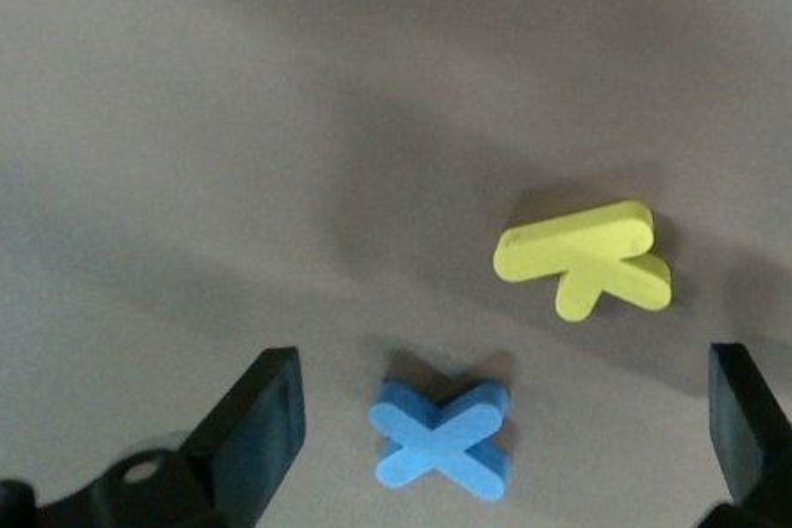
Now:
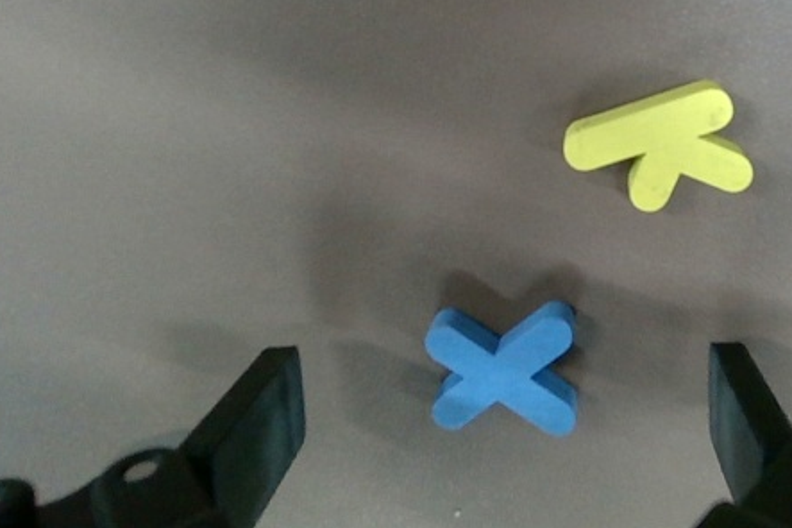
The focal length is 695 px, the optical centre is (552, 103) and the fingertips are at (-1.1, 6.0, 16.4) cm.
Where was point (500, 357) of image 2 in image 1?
[437, 432]
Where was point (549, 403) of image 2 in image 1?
[481, 473]
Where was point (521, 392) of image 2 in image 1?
[455, 463]
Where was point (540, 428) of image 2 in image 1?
[473, 492]
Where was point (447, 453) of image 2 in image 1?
[391, 505]
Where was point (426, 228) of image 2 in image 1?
[375, 309]
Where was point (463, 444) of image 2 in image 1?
[405, 500]
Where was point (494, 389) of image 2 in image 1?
[431, 458]
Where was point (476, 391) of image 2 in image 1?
[415, 458]
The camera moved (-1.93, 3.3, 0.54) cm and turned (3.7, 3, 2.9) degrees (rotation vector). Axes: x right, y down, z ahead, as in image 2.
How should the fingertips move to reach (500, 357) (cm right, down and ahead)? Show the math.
Match in image 1: (437, 432)
Lens distortion: small
Corrected for the turn = (437, 432) rotated by (-3.7, -3, -2.9) degrees = (413, 499)
Disparity in y = 499 - 357 = 142 px
Pixels from centre = 499 - 103 = 396 px
Depth = (focal length * move down - pixels from centre * move ahead) / disparity = (695 * 3.3 - 396 * 0.54) / 142 = (2293.5 - 213.84) / 142 = 2079.66 / 142 = 14.6 cm
Right of the camera = (x - centre x) * depth / focal length = (500 - 552) * 14.6 / 695 = -1.1 cm
Down from the camera = (y - centre y) * depth / focal length = (357 - 103) * 14.6 / 695 = 5.3 cm
From the fingertips = (right, down, depth) - fingertips = (-1.1, 5.3, 14.6) - (-1.1, 6.0, 16.4) = (0.0, -0.7, -1.8) cm
If I closed now, would that point be between the fingertips? yes
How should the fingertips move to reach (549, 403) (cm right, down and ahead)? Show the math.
Match in image 1: (481, 473)
Lens distortion: small
Corrected for the turn = (481, 473) rotated by (-3.7, -3, -2.9) degrees = (461, 540)
Disparity in y = 540 - 403 = 137 px
Pixels from centre = 540 - 103 = 437 px
Depth = (focal length * move down - pixels from centre * move ahead) / disparity = (695 * 3.3 - 437 * 0.54) / 137 = (2293.5 - 235.98) / 137 = 2057.52 / 137 = 15.0 cm
Right of the camera = (x - centre x) * depth / focal length = (549 - 552) * 15.0 / 695 = -0.1 cm
Down from the camera = (y - centre y) * depth / focal length = (403 - 103) * 15.0 / 695 = 6.5 cm
From the fingertips = (right, down, depth) - fingertips = (-0.1, 6.5, 15.0) - (-1.1, 6.0, 16.4) = (1.0, 0.5, -1.4) cm
If I closed now, would that point be between the fingertips? yes
